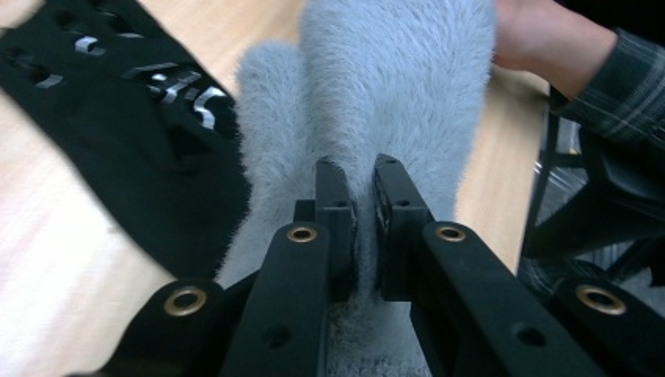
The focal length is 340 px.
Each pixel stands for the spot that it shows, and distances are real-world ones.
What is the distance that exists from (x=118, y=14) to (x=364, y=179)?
207mm

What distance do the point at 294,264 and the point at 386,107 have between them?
3.29 inches

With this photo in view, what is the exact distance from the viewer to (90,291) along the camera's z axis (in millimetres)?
164

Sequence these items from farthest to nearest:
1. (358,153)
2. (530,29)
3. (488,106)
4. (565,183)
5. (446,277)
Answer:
(565,183), (488,106), (530,29), (358,153), (446,277)

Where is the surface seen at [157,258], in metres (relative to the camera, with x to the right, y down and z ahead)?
(-0.088, 0.035, 0.171)

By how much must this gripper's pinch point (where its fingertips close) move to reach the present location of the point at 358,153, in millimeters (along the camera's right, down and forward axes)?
(-1, -14, 2)

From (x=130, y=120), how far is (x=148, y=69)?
0.131 feet

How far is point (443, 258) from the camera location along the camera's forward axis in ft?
0.220

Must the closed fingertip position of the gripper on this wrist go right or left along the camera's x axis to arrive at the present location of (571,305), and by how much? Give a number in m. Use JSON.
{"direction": "right", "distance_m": 0.031}

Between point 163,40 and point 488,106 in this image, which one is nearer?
point 163,40

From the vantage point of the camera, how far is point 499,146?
28.9 cm

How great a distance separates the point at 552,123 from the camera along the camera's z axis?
13.56 inches

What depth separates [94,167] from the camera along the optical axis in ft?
0.578

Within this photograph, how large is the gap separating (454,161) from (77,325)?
186 mm

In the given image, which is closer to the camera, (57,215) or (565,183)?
(57,215)

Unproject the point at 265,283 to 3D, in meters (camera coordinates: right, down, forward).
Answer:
(-0.012, 0.017, 0.061)

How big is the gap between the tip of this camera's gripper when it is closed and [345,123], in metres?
0.026

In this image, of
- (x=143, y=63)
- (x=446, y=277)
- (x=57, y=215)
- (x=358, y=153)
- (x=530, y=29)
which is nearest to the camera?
(x=446, y=277)

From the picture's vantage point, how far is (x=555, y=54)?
10.22 inches

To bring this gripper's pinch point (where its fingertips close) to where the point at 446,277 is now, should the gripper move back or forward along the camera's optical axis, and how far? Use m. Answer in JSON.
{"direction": "back", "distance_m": 0.049}

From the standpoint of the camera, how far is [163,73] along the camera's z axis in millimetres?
210

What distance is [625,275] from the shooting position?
1.126 m

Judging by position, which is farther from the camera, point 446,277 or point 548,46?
point 548,46

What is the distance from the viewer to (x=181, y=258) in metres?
0.171

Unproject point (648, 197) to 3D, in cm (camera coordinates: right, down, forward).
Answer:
(26.0, 0.7, 27.9)

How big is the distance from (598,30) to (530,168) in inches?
4.38

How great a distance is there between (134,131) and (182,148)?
0.026m
